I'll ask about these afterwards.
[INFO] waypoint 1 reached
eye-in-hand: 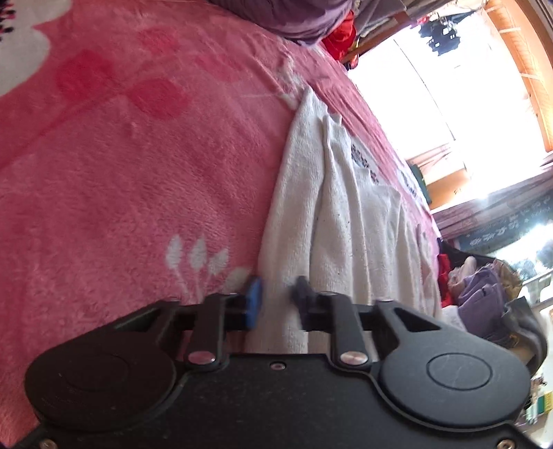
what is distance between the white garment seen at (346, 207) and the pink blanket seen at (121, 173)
A string stretched from the white garment seen at (346, 207) to the pink blanket seen at (121, 173) would measure 0.196 m.
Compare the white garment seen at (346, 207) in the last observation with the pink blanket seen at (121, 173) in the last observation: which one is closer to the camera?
Between the white garment seen at (346, 207) in the last observation and the pink blanket seen at (121, 173) in the last observation, the one more in the foreground is the pink blanket.
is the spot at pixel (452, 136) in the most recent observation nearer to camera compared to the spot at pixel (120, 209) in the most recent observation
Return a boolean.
false
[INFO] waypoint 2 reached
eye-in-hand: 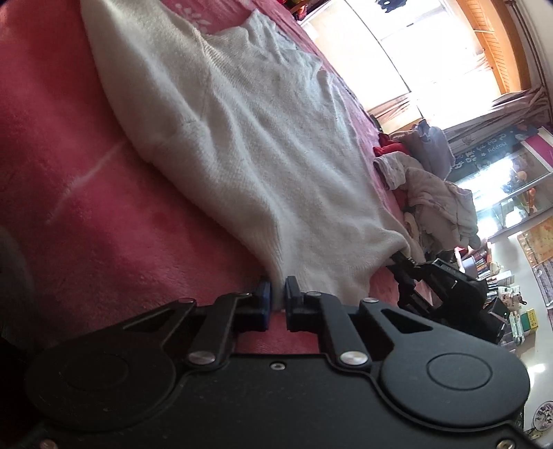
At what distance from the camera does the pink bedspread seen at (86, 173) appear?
The camera sees the pink bedspread seen at (86, 173) at a depth of 0.096 m.
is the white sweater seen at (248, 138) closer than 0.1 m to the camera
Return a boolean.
false
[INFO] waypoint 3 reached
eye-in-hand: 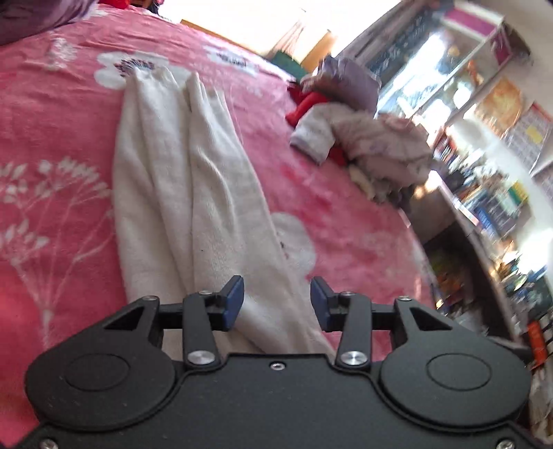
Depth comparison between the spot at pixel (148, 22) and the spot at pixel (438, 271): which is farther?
When the spot at pixel (148, 22) and the spot at pixel (438, 271) are compared by camera distance, the farther is the spot at pixel (438, 271).
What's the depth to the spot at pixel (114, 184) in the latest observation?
The spot at pixel (114, 184) in the latest observation has a depth from the camera of 0.217 m.
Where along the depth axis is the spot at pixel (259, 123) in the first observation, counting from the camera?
The camera sees the spot at pixel (259, 123) in the first observation at a depth of 0.228 m.
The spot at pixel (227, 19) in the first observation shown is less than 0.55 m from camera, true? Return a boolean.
true
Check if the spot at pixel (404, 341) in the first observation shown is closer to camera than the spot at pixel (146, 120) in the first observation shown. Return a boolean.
true
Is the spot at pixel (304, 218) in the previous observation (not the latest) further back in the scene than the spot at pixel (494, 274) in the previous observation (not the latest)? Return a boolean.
false
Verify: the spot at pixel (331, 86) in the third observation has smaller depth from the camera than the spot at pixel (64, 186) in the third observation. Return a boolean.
false
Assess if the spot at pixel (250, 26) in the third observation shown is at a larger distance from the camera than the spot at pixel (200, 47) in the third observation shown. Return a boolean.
true
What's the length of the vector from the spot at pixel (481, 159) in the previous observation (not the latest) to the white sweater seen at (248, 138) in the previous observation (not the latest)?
The spot at pixel (481, 159) in the previous observation (not the latest) and the white sweater seen at (248, 138) in the previous observation (not the latest) are 2.419 m apart.
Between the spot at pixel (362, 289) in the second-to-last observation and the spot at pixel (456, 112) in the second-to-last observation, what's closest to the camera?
For the spot at pixel (362, 289) in the second-to-last observation versus the spot at pixel (456, 112) in the second-to-last observation, closer to the camera is the spot at pixel (362, 289) in the second-to-last observation.
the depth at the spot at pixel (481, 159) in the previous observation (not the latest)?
The z-distance from the camera to the spot at pixel (481, 159) in the previous observation (not the latest) is 1.703 m.
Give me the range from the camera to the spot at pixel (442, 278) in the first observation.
The range from the camera to the spot at pixel (442, 278) in the first observation is 0.583 m.
